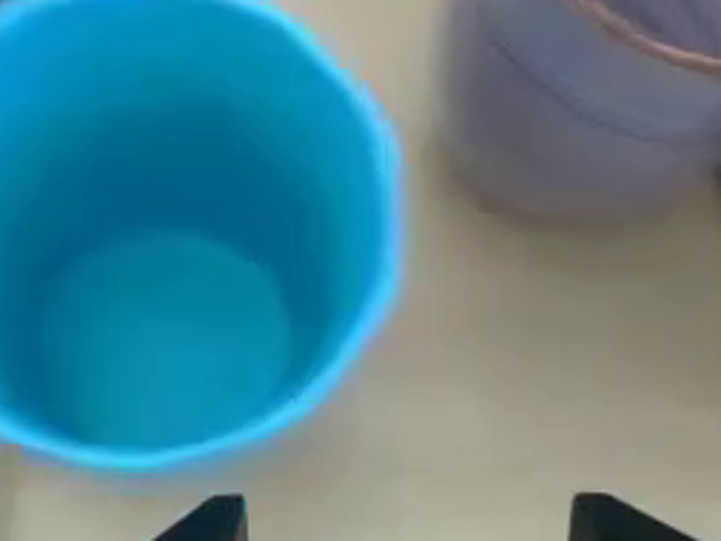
Work out whether the surface at x=52, y=374 or the surface at x=320, y=186 is the more distant one. Format: JSON
Answer: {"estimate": "surface at x=52, y=374"}
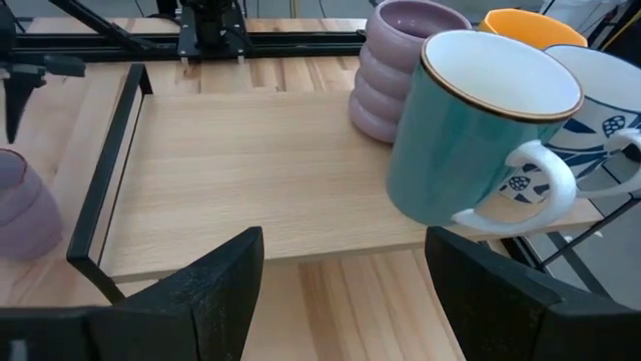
Work out whether the surface at x=372, y=197 or the surface at x=86, y=147 is the more distant one. Format: JSON
Answer: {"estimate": "surface at x=86, y=147"}
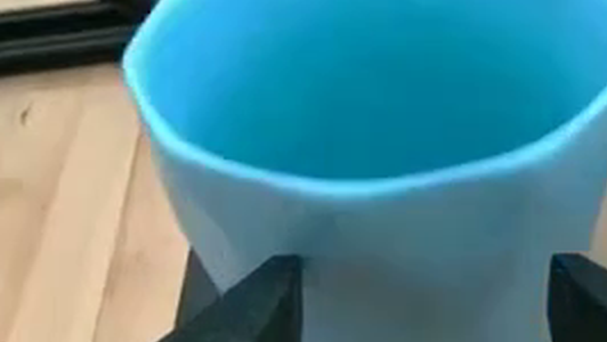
Work out whether the surface at x=183, y=160 or the surface at x=544, y=60 is the more distant one. Format: JSON
Answer: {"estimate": "surface at x=544, y=60"}
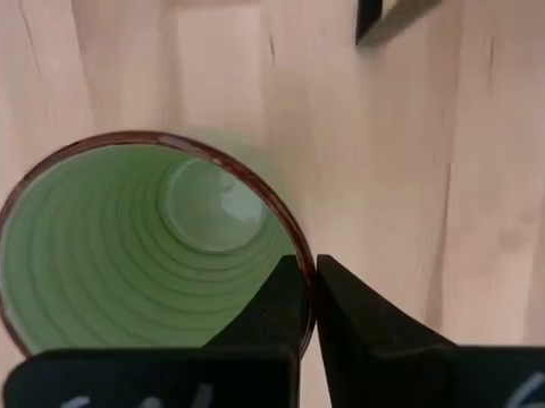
Work out whether the surface at x=537, y=70 or the surface at x=110, y=170 is the more distant one. Format: JSON
Answer: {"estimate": "surface at x=537, y=70"}
